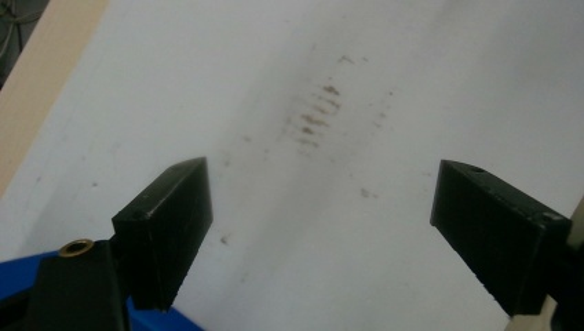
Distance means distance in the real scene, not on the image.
Between pixel x=419, y=13 and pixel x=405, y=217, the distance is 19.3 cm.
The estimated depth of pixel x=35, y=126 from the camera is 33.0 cm.
The real-world distance between pixel x=300, y=108 and pixel x=500, y=273 is approximately 23.8 cm.
The estimated depth of pixel x=500, y=273 from the camera is 7.4 cm.
The straight-line distance between pixel x=35, y=126 and pixel x=174, y=152 is 17.0 cm.
Pixel x=419, y=13 lies at roughly 28.2 cm from the camera.
Relative to the camera, pixel x=300, y=108 sits at a depth of 29.2 cm.
